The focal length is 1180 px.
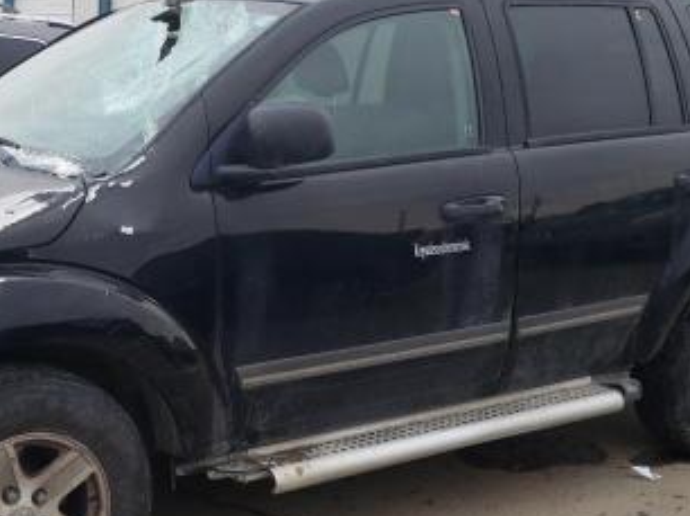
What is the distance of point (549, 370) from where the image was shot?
14.2ft

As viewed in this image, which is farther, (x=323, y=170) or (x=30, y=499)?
(x=323, y=170)

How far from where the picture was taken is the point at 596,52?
447 cm

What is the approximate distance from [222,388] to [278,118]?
2.60ft

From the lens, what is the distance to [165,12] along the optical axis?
4.07 metres

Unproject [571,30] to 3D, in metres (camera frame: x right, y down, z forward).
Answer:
(0.81, -0.81, 4.40)

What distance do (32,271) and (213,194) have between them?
59 cm

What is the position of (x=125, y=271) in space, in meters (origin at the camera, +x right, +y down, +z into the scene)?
(-0.60, 0.04, 3.17)

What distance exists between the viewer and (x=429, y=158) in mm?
3856

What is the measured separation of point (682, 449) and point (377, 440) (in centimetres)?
173

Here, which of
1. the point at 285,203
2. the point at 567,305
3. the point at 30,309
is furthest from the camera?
the point at 567,305

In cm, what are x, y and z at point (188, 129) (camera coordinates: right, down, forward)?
(-45, -37, 336)

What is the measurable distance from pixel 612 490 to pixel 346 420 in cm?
141

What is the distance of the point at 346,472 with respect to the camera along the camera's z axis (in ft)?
11.8

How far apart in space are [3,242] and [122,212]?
0.35m

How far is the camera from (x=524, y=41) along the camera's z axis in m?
4.22

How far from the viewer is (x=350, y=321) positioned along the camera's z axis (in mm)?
3651

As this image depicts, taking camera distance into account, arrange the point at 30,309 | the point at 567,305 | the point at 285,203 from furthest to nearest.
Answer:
the point at 567,305 > the point at 285,203 > the point at 30,309

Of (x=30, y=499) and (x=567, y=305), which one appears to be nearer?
(x=30, y=499)

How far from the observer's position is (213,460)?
3.46 meters

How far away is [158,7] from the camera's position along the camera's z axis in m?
4.22

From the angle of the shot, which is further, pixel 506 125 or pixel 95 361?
pixel 506 125

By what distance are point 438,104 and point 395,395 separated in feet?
3.16
